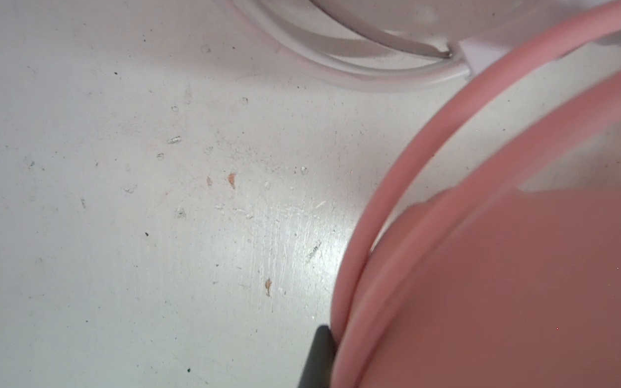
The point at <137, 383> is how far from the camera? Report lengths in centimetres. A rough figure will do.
24 cm
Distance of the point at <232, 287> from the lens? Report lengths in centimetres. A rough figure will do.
21 cm
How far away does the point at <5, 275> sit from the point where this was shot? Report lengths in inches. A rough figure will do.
9 in
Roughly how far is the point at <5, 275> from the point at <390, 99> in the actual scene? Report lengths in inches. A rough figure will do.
10 in
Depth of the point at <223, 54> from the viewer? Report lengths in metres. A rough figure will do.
0.16 m
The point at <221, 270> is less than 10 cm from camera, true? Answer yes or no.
no
